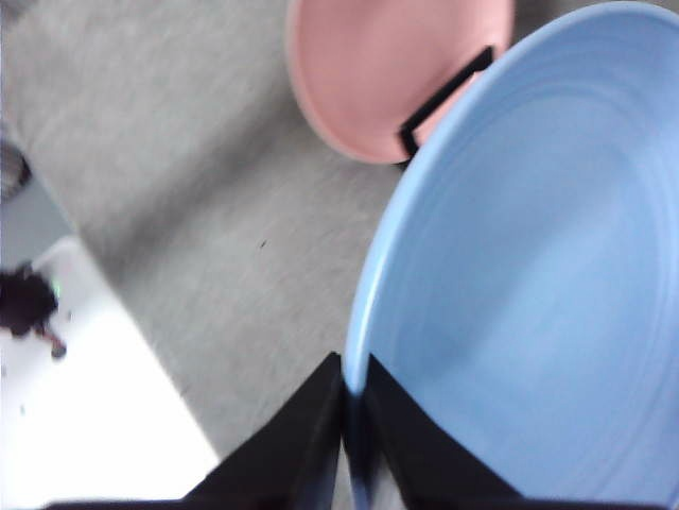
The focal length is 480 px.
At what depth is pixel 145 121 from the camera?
547 mm

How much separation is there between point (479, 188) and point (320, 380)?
7.7 cm

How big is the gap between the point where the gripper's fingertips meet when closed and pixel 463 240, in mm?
54

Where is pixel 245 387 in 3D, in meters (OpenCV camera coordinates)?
(-0.095, 0.124, 0.444)

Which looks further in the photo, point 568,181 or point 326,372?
point 568,181

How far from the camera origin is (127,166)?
53.9 cm

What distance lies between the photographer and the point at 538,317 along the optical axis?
164mm

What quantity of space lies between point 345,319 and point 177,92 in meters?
0.328

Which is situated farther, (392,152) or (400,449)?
(392,152)

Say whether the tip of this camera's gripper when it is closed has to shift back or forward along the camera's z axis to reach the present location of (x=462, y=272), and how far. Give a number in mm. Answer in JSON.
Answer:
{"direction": "forward", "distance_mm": 26}

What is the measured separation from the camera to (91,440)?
0.469 m

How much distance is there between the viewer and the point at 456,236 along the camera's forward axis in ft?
0.476

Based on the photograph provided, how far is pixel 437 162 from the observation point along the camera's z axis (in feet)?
0.390

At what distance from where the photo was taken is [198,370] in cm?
46.0

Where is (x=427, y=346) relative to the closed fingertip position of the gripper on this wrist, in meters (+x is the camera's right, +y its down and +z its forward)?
(0.023, -0.001, 0.022)

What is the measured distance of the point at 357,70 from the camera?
0.395m

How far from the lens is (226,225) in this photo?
491 millimetres

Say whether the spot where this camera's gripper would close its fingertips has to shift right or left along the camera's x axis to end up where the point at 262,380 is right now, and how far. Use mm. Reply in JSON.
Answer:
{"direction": "left", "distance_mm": 80}

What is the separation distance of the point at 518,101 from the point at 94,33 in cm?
63.4

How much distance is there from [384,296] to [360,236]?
31.9 cm

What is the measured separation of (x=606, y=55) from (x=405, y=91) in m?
0.281

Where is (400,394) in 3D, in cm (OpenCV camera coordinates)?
(1.1, 2.8, 9.6)

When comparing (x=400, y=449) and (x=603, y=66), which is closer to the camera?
(x=400, y=449)

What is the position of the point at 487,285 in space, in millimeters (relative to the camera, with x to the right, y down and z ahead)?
(45, 10, 156)

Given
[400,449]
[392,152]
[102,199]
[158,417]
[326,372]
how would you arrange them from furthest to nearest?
[102,199], [158,417], [392,152], [326,372], [400,449]

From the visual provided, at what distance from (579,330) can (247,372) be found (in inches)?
13.34

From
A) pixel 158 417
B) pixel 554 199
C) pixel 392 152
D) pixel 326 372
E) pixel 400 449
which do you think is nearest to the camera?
pixel 400 449
